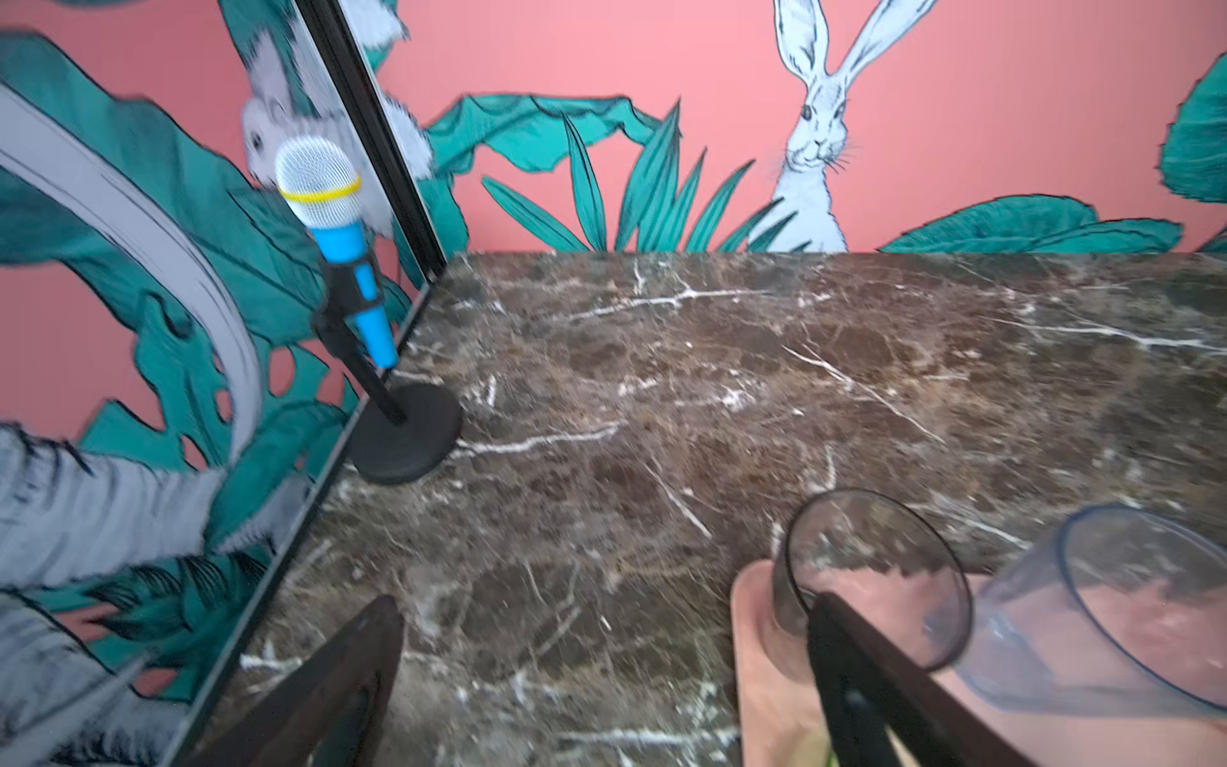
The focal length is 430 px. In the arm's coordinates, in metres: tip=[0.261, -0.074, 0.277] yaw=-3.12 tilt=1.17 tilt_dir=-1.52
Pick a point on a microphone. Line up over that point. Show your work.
Microphone: pixel (343, 257)
Where the gripper would land: (615, 720)
Error right in the picture ~ -0.199 m
Error up in the picture ~ 0.256 m
Picture right, in the arm's axes = (cos(yaw), sin(yaw)) = (cos(-3.12), sin(-3.12)) = (-1.000, -0.022)
Picture up, in the arm's axes = (-sin(yaw), cos(yaw)) = (0.022, -1.000)
Move = error right * picture right + error up * picture up = -0.199 * (-1.000, -0.022) + 0.256 * (0.022, -1.000) = (0.205, -0.252) m
Target = tip + move = (0.261, -0.074) + (0.205, -0.252) = (0.466, -0.326) m
Distance to move = sqrt(0.205**2 + (-0.252)**2) = 0.325 m
Lined up before moving (within 0.02 m)? 0.325 >= 0.02, so no
